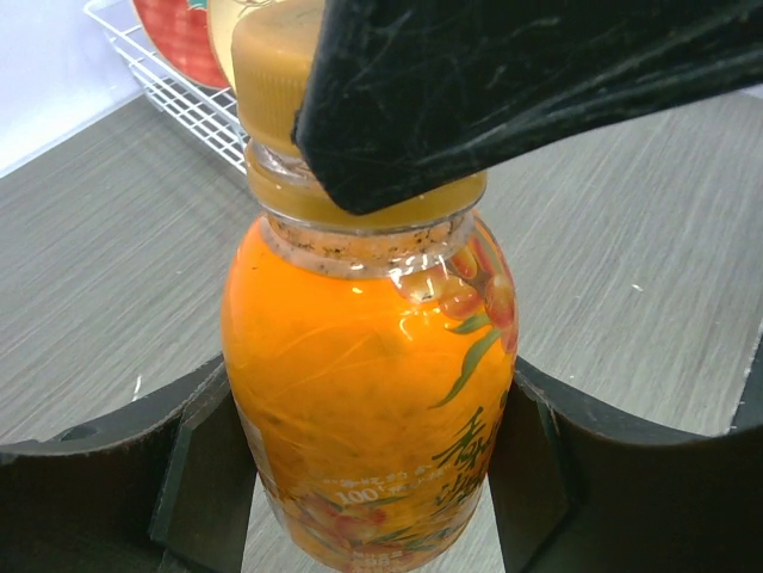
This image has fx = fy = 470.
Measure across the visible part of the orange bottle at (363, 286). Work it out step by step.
True size ~ 5.5 cm
Opposite edges: (227, 286), (513, 286)
Size in the image = 513 - 227 = 286 px
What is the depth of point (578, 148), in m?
0.50
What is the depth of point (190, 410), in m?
0.09
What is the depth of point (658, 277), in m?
0.41
